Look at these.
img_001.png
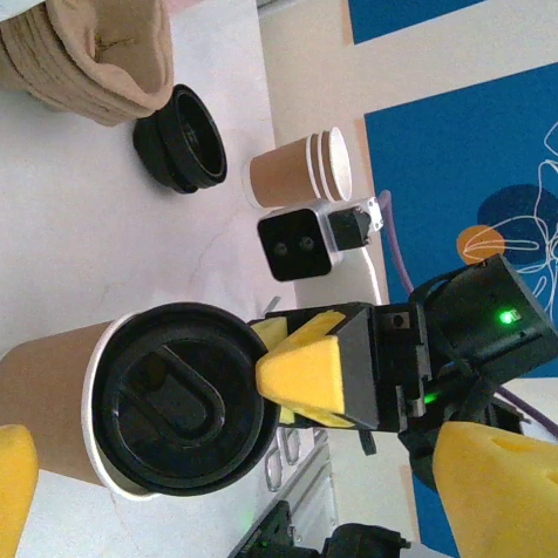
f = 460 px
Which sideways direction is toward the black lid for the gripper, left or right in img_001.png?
Left
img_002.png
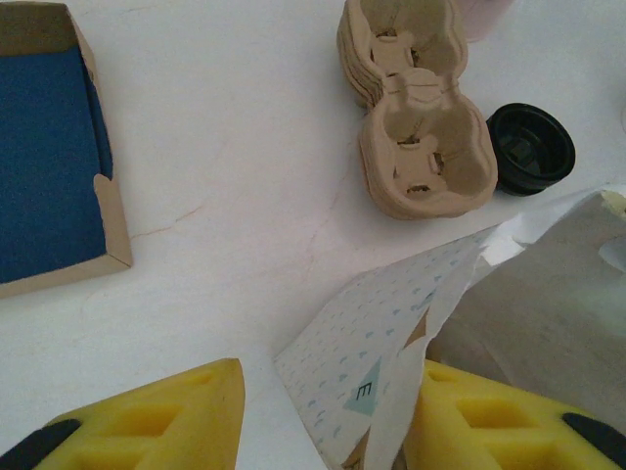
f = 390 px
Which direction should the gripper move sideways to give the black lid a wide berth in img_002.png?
Left
